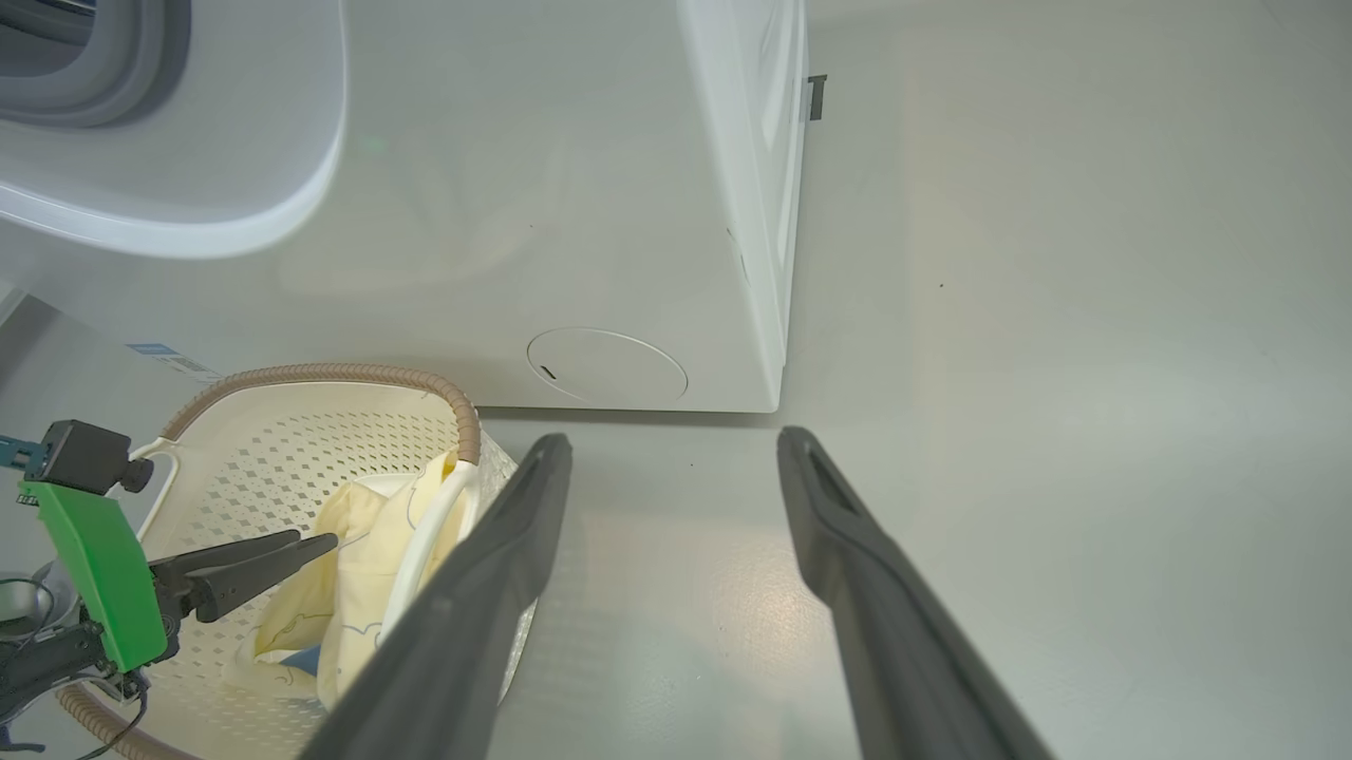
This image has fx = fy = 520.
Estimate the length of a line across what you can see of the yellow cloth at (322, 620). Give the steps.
True span ≈ 16.3 cm
Endpoints: (277, 696), (405, 485)
Span in the image = √((405 − 277)² + (696 − 485)²) = 247 px
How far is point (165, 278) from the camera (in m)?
0.33
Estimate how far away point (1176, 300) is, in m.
0.34
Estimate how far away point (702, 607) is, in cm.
32.4
